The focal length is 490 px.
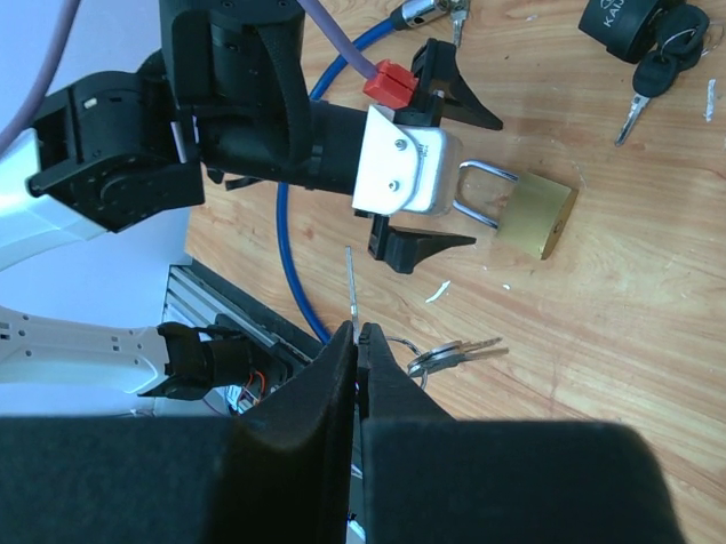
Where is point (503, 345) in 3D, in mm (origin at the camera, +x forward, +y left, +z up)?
(401, -116, -61)

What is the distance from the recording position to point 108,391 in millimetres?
895

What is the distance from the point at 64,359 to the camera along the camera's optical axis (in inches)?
18.20

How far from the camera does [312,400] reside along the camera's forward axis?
0.09 metres

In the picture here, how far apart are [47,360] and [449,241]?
372 mm

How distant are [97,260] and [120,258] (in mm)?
36

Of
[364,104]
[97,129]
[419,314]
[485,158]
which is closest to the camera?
[97,129]

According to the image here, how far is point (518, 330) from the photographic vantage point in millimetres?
392

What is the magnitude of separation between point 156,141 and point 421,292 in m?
0.27

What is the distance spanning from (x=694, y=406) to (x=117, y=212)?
372 millimetres

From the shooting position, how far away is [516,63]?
0.40 m

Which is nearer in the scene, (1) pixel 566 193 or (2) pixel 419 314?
(1) pixel 566 193

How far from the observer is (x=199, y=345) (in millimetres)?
616

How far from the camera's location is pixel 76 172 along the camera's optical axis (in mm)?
262

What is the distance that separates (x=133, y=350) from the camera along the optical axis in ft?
1.74

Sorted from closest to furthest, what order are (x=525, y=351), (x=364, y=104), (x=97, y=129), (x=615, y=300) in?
(x=97, y=129) < (x=615, y=300) < (x=525, y=351) < (x=364, y=104)

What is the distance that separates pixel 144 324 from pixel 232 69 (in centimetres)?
76.5

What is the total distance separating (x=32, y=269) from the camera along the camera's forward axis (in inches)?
30.22

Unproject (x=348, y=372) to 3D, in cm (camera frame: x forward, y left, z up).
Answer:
(10.5, 0.3, -2.1)

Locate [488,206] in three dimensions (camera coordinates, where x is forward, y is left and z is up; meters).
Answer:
(0.415, -0.108, 0.056)

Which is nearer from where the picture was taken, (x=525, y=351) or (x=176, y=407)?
(x=525, y=351)

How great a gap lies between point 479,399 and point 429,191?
245 millimetres
